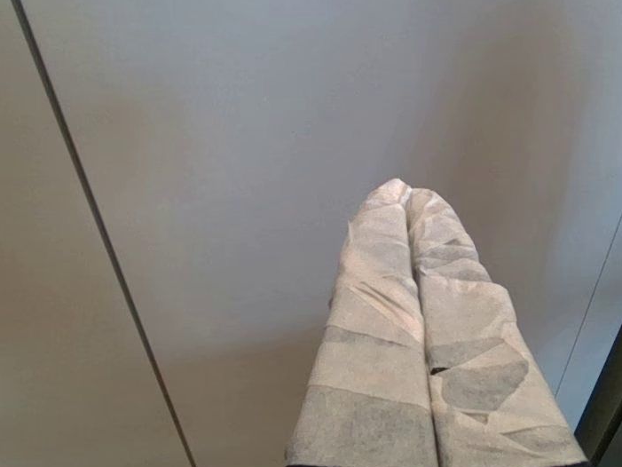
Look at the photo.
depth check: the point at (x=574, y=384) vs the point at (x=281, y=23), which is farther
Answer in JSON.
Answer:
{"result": "point at (x=574, y=384)"}
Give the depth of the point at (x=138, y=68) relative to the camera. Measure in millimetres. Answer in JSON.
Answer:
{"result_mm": 318}
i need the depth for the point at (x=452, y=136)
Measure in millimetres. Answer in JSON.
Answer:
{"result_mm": 414}
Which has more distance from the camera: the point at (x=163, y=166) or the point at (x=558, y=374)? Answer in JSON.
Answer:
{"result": "point at (x=558, y=374)"}
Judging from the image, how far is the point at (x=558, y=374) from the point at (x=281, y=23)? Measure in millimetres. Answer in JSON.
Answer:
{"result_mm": 568}
